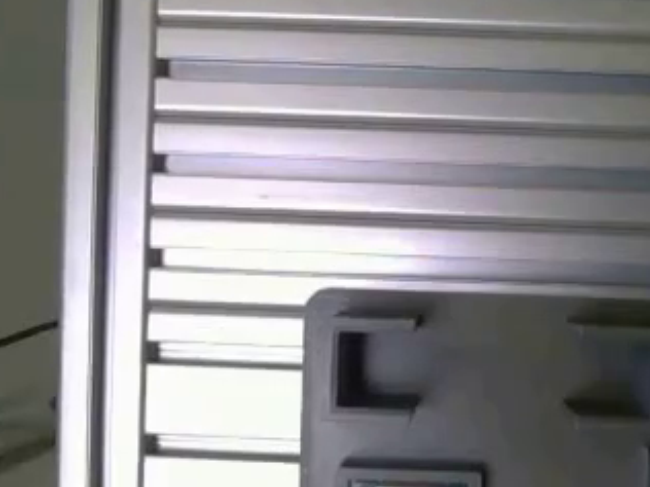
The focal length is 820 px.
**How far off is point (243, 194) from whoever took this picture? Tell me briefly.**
In this image, the depth of point (243, 194) is roughly 35 centimeters.

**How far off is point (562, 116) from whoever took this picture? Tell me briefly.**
In this image, the depth of point (562, 116) is roughly 33 centimeters.

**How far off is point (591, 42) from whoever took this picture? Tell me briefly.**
In this image, the depth of point (591, 42) is roughly 33 centimeters.

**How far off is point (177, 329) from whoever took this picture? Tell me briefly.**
In this image, the depth of point (177, 329) is roughly 35 centimeters.

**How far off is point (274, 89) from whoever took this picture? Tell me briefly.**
In this image, the depth of point (274, 89) is roughly 35 centimeters.

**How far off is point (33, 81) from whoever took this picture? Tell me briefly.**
In this image, the depth of point (33, 81) is roughly 128 centimeters.

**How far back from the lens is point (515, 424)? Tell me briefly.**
Relative to the camera, point (515, 424) sits at a depth of 32 centimeters.

